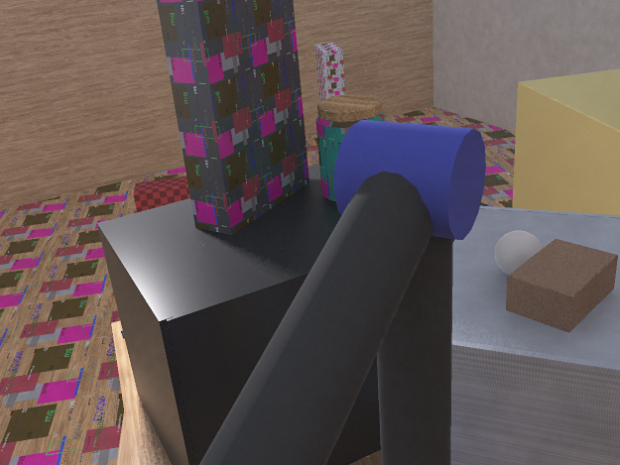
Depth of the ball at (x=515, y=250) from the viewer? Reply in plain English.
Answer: From where the picture was taken, the ball at (x=515, y=250) is about 60.4 cm away.
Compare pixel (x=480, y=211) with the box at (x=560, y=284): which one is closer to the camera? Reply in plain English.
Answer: From the camera's viewpoint, the closer of pixel (x=480, y=211) and the box at (x=560, y=284) is the box at (x=560, y=284).
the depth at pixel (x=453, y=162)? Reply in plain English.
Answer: The photo places pixel (x=453, y=162) at a depth of 32.0 cm.
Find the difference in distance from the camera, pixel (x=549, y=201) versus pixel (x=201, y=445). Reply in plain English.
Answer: The depth of pixel (x=549, y=201) exceeds that of pixel (x=201, y=445) by 170.2 cm.
